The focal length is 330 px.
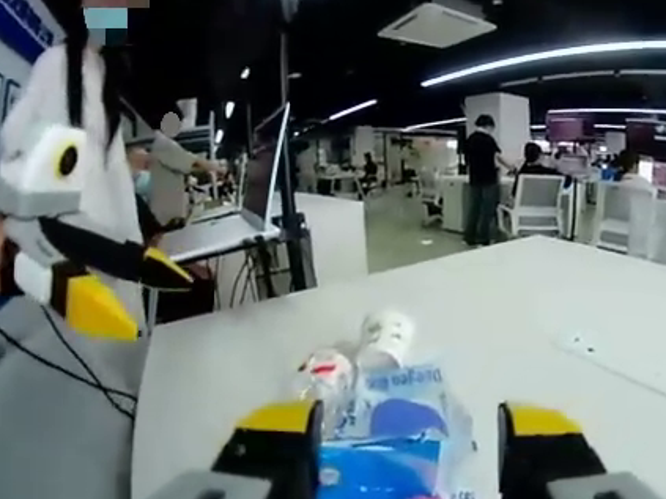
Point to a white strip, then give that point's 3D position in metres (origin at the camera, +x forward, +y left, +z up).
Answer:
[643, 373], at (0.262, -0.390, -0.164)

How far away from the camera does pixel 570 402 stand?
27.1 cm

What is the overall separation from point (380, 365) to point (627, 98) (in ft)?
19.391

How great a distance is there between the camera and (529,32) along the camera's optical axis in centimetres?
277.9

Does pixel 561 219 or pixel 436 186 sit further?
pixel 436 186

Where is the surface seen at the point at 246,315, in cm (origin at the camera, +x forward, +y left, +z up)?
(63.2, 17.5, -12.7)

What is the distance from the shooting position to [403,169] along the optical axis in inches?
214.97

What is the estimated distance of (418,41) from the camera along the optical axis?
10.402 feet

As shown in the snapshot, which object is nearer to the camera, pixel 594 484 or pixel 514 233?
pixel 594 484

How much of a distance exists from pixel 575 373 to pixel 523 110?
6031 mm

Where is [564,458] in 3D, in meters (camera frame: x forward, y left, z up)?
(0.052, -0.051, -0.050)

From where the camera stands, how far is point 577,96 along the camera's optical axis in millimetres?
3999

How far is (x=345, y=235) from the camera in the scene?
7.248 ft

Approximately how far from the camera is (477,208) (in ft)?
11.484

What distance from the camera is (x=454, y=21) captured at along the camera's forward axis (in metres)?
2.541

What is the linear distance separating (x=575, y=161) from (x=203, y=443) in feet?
12.657

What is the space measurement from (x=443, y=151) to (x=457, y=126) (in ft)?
2.294

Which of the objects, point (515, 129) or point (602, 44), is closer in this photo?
point (602, 44)

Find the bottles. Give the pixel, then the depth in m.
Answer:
[389, 334], 0.394 m
